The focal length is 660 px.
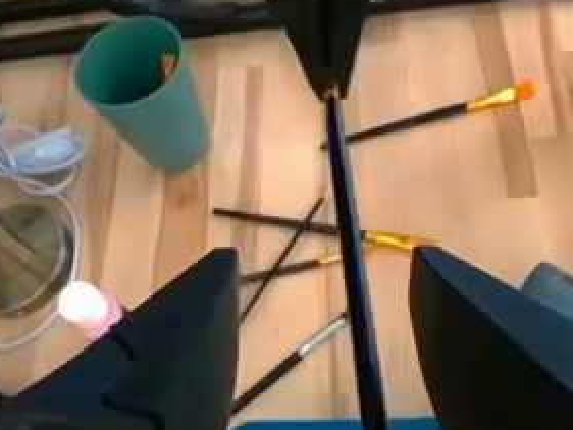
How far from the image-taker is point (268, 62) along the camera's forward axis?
623mm

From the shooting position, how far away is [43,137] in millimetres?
595

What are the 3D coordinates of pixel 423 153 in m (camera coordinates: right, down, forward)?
(0.113, -0.051, 0.551)

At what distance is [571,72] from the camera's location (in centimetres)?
55.8

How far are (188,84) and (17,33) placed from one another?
28.7 cm

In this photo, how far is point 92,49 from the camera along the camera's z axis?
0.51 m

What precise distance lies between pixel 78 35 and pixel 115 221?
0.734 ft

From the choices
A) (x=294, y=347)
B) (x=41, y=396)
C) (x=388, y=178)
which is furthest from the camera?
(x=388, y=178)

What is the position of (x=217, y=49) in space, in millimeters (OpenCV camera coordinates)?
(-68, -163, 644)

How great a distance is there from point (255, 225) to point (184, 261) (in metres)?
0.07

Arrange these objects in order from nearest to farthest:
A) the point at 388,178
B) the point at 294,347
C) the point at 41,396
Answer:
1. the point at 41,396
2. the point at 294,347
3. the point at 388,178

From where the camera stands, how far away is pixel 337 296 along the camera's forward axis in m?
0.51

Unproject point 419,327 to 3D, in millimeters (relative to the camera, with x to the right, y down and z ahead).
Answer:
(21, 17, 105)

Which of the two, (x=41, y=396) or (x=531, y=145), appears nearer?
(x=41, y=396)

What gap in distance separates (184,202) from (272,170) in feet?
0.26

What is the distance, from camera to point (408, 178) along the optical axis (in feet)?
1.78

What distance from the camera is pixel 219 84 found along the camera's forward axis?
2.042 feet

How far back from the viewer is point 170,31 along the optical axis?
1.682 feet

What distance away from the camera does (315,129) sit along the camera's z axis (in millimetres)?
580

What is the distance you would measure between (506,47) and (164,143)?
312 mm

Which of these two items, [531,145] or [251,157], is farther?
[251,157]

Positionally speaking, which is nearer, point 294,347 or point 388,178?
point 294,347

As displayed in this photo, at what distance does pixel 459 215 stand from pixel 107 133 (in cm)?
32.8
